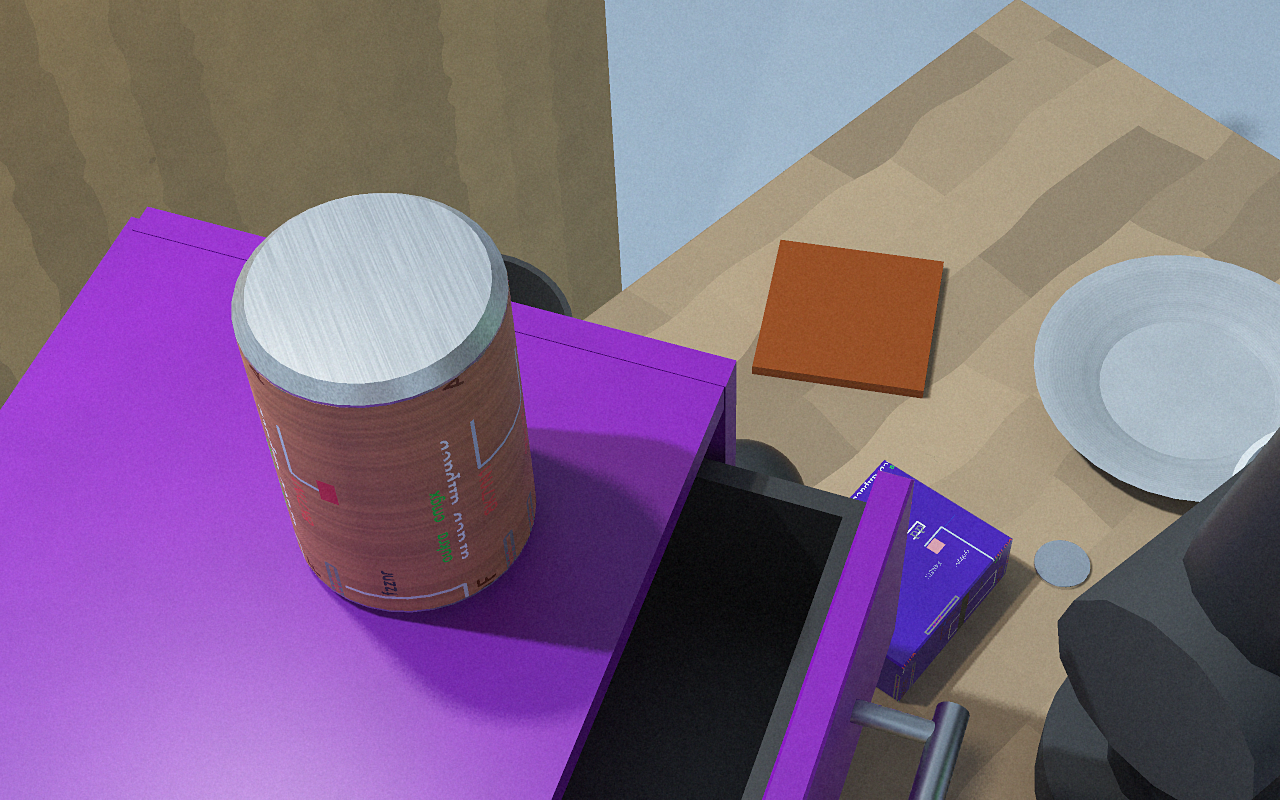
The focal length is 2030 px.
nearer to lens (the can located at (x=390, y=397) / the plate located at (x=1164, y=370)) - The can.
nearer to lens (the surface at (x=1, y=211) / the coin located at (x=1062, y=564)) - The coin located at (x=1062, y=564).
nearer to lens (the surface at (x=655, y=381) / the surface at (x=830, y=269)) - The surface at (x=655, y=381).
